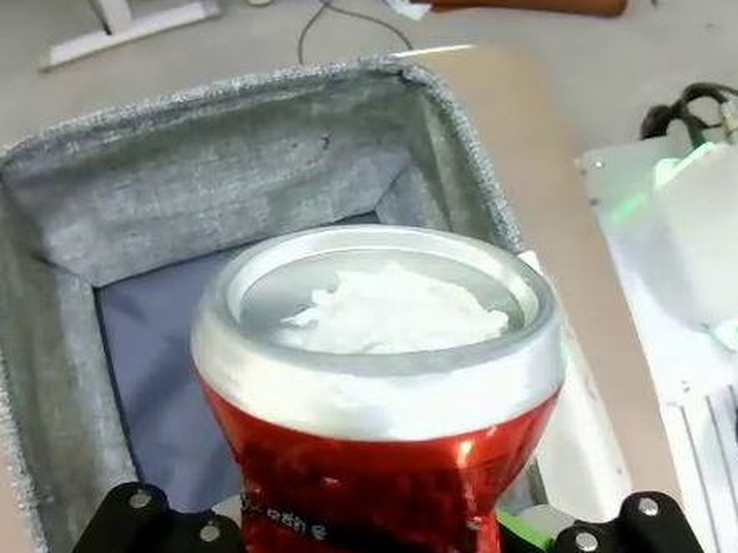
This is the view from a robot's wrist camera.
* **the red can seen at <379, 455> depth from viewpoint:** 9 cm
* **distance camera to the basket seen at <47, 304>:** 28 cm
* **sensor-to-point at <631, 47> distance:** 148 cm
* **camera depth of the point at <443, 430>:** 9 cm
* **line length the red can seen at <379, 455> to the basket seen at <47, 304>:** 26 cm
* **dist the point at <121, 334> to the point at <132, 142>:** 11 cm
